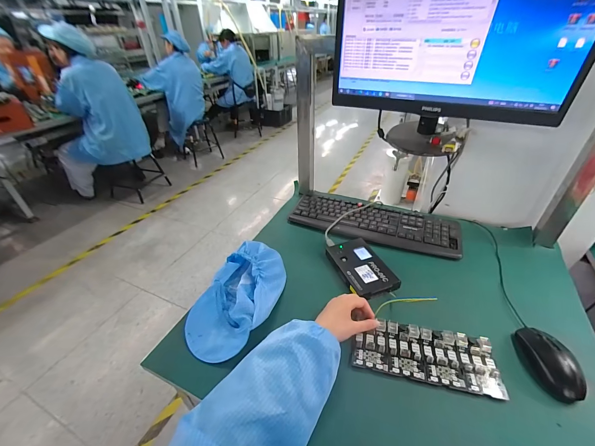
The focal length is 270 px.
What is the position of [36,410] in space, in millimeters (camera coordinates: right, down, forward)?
(-984, 710, 1030)

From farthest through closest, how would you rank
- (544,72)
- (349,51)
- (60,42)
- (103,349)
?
(60,42) > (103,349) > (349,51) > (544,72)

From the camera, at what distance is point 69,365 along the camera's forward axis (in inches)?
47.03

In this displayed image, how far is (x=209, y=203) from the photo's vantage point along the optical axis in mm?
1945

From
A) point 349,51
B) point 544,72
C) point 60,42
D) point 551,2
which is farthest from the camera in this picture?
point 60,42

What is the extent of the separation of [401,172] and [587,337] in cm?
154.8

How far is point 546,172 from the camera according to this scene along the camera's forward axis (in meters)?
0.653

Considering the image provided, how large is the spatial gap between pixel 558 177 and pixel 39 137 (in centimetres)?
260.2

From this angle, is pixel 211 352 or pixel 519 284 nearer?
pixel 211 352

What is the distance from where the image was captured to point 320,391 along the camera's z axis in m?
0.389

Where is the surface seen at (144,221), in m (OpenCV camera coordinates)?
(-1.113, -0.012, 1.991)

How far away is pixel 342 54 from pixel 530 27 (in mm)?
313

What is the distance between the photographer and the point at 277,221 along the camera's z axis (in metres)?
0.765

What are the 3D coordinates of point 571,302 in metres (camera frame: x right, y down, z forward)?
(0.535, 0.155, 0.533)

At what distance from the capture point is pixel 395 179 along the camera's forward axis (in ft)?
6.380

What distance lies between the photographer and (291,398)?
36.4cm

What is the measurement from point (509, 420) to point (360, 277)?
0.984 feet

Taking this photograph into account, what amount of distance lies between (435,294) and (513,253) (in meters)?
0.240

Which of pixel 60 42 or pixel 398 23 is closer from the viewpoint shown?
pixel 398 23

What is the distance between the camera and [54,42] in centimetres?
147.0

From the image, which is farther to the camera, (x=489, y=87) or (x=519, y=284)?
(x=519, y=284)

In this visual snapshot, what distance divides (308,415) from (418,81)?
61.6cm

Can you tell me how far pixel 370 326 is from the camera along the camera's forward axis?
0.480 m
